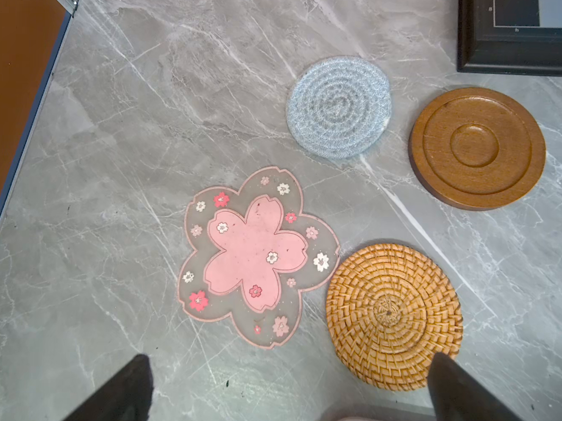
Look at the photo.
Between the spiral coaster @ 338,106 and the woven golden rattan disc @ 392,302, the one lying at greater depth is the spiral coaster.
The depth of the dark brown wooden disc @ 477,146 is 26.0 cm.
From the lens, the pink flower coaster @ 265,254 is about 26.5 cm away.
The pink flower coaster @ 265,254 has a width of 14.1 cm.
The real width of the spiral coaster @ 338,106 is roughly 10.4 cm.
